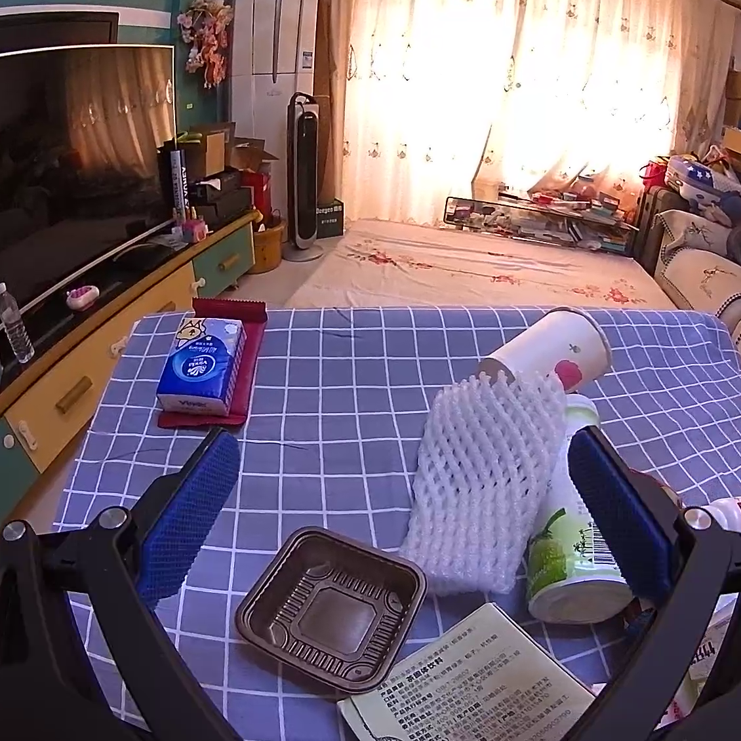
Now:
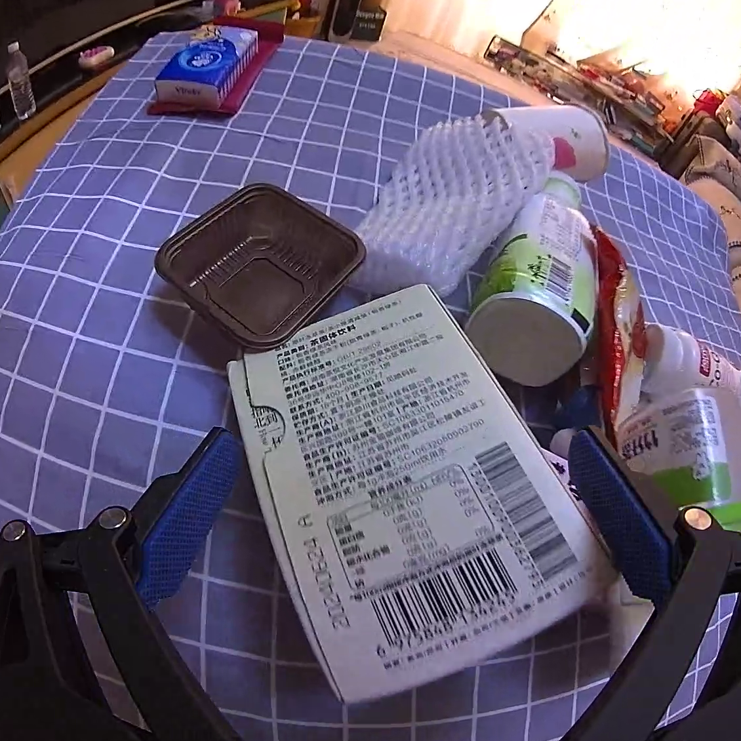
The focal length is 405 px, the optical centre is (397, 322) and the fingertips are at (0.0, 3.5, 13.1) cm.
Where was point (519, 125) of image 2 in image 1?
[523, 369]
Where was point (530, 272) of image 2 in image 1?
[577, 553]
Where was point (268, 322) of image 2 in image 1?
[353, 643]
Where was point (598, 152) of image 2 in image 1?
[599, 354]
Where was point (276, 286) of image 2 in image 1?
[348, 609]
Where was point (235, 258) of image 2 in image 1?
[302, 593]
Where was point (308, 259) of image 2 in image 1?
[370, 580]
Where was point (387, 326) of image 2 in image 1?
[470, 653]
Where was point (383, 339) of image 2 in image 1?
[470, 666]
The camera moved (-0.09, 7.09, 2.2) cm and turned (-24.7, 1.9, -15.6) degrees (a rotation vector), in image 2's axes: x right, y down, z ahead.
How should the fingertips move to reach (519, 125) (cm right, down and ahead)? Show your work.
Same point in image 1: (523, 369)
Lens distortion: too large to triangulate
Depth by eye ~ 24.0 cm
Right of the camera ~ 8.2 cm
Down from the camera ~ -13.2 cm
Offset = (right, down, depth) - fingertips = (8.2, -13.2, 24.0) - (0.0, 3.5, 13.1) = (8.2, -16.7, 10.9) cm
Between the fingers? no
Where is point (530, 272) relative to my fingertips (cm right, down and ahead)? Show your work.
Same point in image 1: (577, 553)
Lens distortion: too large to triangulate
Depth by eye ~ 16.5 cm
Right of the camera ~ 5.6 cm
Down from the camera ~ -2.1 cm
Offset = (right, down, depth) - fingertips = (5.6, -2.1, 16.5) - (0.0, 3.5, 13.1) = (5.6, -5.6, 3.4) cm
Between the fingers? no
